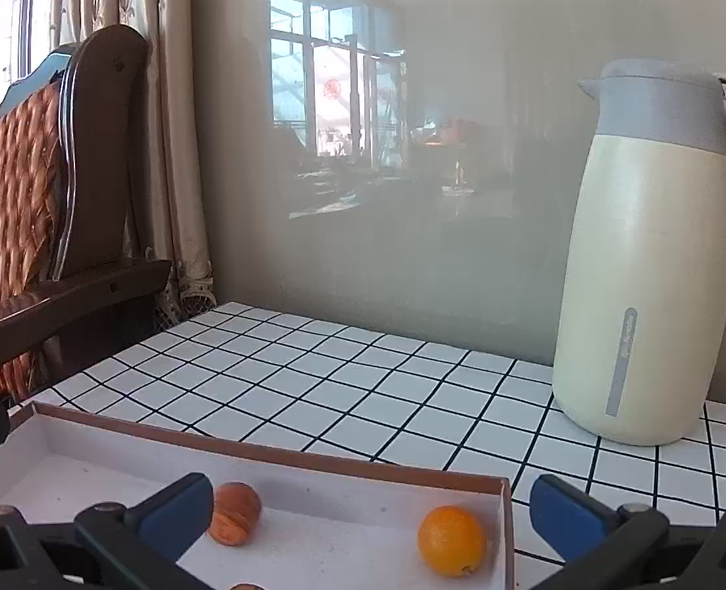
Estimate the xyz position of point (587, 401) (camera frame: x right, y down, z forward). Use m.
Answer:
(0.164, 0.074, 0.326)

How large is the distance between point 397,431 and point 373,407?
40 millimetres

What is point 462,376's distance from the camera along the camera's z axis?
427mm

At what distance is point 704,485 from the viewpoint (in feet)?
0.853

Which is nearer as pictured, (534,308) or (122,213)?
(534,308)

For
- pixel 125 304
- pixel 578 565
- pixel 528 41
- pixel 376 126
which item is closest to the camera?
pixel 578 565

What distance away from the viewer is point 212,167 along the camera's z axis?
65.2cm

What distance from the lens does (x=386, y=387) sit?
0.414m

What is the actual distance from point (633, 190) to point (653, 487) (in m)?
0.197

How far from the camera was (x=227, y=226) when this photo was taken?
66.5 cm

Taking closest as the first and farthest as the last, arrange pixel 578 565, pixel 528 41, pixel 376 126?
pixel 578 565
pixel 528 41
pixel 376 126

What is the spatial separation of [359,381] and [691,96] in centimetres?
34.8

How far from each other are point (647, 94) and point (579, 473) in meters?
0.257

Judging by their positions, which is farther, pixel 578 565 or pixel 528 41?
pixel 528 41

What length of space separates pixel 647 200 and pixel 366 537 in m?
0.269

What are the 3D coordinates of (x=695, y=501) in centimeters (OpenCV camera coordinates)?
(22.0, 12.7, 24.7)

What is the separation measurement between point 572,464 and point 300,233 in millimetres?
422

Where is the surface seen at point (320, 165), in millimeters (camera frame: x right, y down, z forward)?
(-50, -153, 566)

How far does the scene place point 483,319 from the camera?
506 millimetres

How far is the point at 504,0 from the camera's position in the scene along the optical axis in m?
0.406

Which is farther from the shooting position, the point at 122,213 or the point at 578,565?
the point at 122,213

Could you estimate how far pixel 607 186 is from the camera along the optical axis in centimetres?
29.9

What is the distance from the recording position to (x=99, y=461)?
29.4cm
